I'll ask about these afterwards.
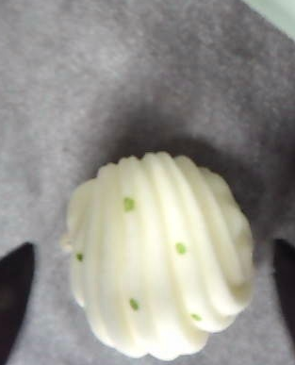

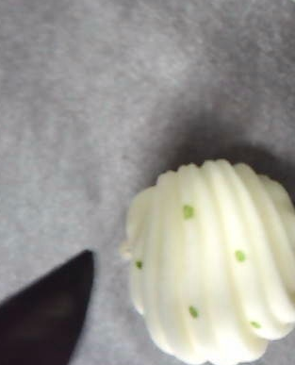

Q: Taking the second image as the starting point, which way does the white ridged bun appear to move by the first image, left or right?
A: Left.
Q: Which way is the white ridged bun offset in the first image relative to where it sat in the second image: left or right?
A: Left.
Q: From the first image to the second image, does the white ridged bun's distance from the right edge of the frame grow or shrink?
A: Shrink.
